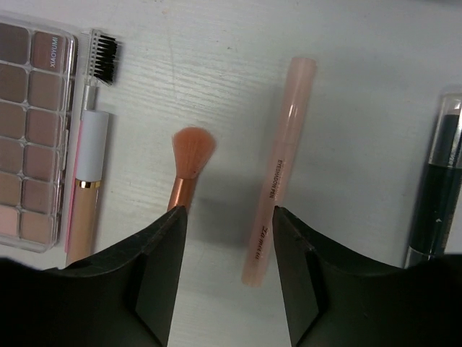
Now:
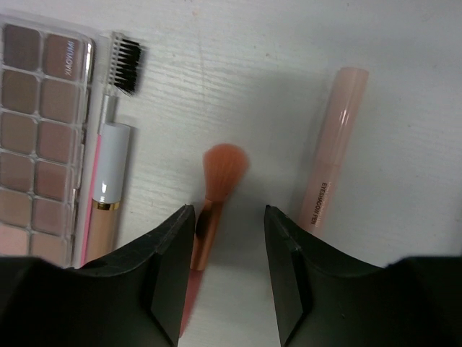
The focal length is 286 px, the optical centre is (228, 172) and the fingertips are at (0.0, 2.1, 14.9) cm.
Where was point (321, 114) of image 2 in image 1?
[277, 101]
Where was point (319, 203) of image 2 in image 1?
[276, 178]
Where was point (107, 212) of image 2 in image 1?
[88, 190]
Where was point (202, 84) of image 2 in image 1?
[172, 74]
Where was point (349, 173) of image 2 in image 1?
[304, 151]
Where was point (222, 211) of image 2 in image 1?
[191, 187]
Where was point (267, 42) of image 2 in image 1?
[228, 37]
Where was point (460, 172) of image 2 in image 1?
[404, 150]
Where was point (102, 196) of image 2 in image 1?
[84, 175]
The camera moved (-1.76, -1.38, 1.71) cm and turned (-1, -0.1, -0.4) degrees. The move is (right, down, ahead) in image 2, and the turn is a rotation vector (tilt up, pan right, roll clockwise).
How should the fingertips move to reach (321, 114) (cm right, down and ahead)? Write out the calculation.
Same point in image 1: (277, 101)
Lens distortion: small
With the camera's turn undone = (277, 101) rotated by (1, 0.1, 0.4) degrees = (278, 96)
Disparity in x = 278 - 321 = -43 px
Pixels from centre = 278 - 228 = 50 px
Depth = (focal length * move right - pixels from centre * move ahead) / disparity = (286 * (-1.76) - 50 * 1.71) / (-43) = (-503.36 - 85.5) / (-43) = -588.86 / (-43) = 13.7 cm
Right of the camera = (x - centre x) * depth / focal length = (321 - 228) * 13.7 / 286 = 4.5 cm
Down from the camera = (y - centre y) * depth / focal length = (114 - 172) * 13.7 / 286 = -2.8 cm
From the fingertips = (right, down, depth) - fingertips = (4.5, -2.8, 13.7) - (0.0, 2.1, 14.9) = (4.5, -4.9, -1.2) cm
Between the fingers? no
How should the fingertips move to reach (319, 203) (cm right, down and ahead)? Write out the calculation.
Same point in image 1: (276, 178)
Lens distortion: small
With the camera's turn undone = (276, 178) rotated by (1, 0.1, 0.4) degrees = (276, 173)
Disparity in x = 276 - 319 = -43 px
Pixels from centre = 276 - 228 = 48 px
Depth = (focal length * move right - pixels from centre * move ahead) / disparity = (286 * (-1.76) - 48 * 1.71) / (-43) = (-503.36 - 82.08) / (-43) = -585.44 / (-43) = 13.6 cm
Right of the camera = (x - centre x) * depth / focal length = (319 - 228) * 13.6 / 286 = 4.3 cm
Down from the camera = (y - centre y) * depth / focal length = (203 - 172) * 13.6 / 286 = 1.5 cm
From the fingertips = (right, down, depth) - fingertips = (4.3, 1.5, 13.6) - (0.0, 2.1, 14.9) = (4.3, -0.6, -1.3) cm
Between the fingers? maybe
